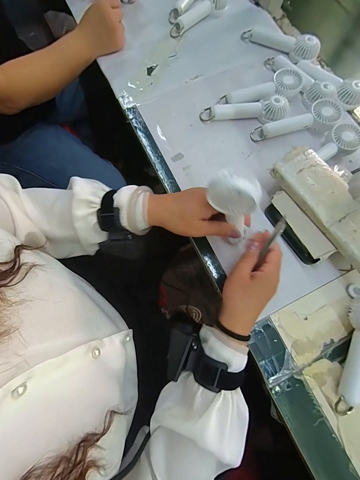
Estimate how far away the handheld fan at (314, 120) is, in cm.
41.1
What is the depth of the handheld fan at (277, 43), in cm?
46.6
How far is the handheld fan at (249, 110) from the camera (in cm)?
41.6
